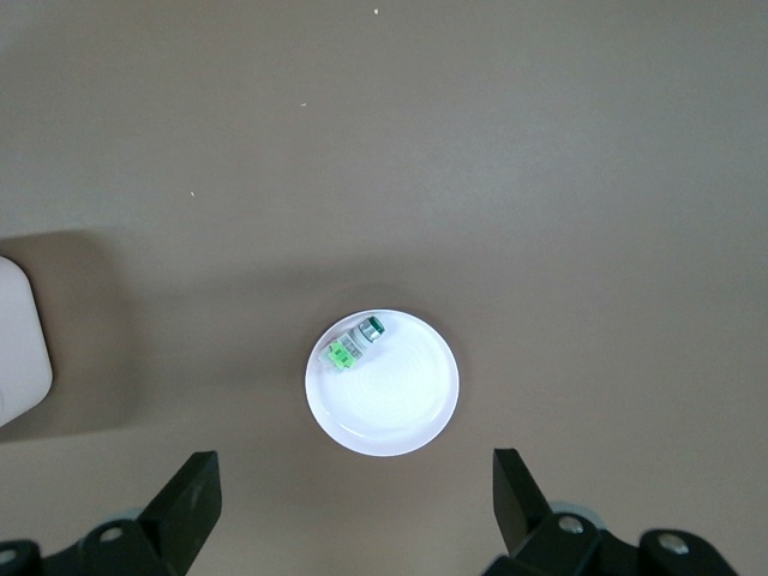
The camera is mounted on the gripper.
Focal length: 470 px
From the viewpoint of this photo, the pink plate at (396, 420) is 57 cm away.
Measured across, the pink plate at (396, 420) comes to 19 cm.
